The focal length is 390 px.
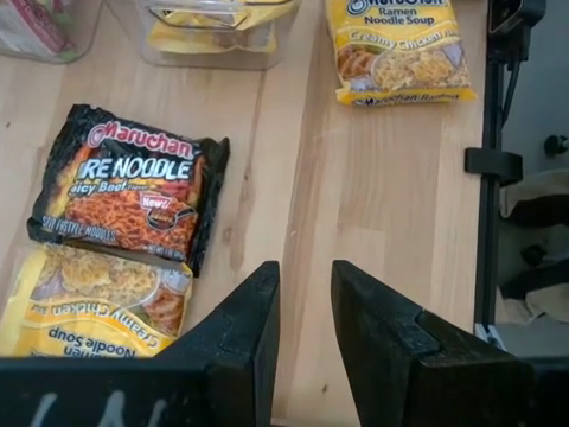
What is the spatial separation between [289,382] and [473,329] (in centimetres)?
17.6

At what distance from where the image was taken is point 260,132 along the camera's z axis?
0.369 metres

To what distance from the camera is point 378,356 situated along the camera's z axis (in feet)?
0.237

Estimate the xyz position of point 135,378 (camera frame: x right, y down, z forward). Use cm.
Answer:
(-1.4, 1.5, 3.4)

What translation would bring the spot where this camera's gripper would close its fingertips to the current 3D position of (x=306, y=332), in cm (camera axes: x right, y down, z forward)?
(1.2, 8.5, 22.9)

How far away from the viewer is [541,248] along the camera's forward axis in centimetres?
120.7

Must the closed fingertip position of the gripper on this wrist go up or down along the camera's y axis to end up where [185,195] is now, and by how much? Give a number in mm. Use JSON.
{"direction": "up", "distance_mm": 35}

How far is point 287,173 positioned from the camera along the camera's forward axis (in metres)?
0.364

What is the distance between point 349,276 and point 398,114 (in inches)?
12.98

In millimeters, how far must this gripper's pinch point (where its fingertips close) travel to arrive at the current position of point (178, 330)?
228

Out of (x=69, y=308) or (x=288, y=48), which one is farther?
(x=288, y=48)

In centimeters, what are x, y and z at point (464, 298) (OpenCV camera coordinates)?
(16.6, 7.9, 35.8)

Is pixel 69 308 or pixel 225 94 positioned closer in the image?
pixel 69 308

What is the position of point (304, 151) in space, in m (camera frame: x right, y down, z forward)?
(0.018, -0.059, 0.370)

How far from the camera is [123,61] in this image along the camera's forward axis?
1.209 ft

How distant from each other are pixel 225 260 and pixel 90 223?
116 mm

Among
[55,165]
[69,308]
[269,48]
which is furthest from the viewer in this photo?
[269,48]

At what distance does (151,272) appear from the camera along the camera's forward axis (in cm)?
30.5

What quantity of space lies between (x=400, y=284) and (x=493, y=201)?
0.127 metres

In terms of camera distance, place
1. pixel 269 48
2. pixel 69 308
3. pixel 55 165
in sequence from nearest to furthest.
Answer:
pixel 69 308
pixel 55 165
pixel 269 48

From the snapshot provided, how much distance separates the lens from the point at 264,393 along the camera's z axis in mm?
72

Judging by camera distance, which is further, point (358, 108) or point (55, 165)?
point (358, 108)

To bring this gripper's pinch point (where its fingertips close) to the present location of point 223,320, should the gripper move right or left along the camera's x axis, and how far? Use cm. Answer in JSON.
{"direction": "left", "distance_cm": 1.8}

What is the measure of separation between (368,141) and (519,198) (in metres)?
1.015

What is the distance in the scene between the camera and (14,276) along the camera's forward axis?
322mm

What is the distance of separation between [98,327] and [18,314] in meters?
0.069

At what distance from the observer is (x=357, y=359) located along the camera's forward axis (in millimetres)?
84
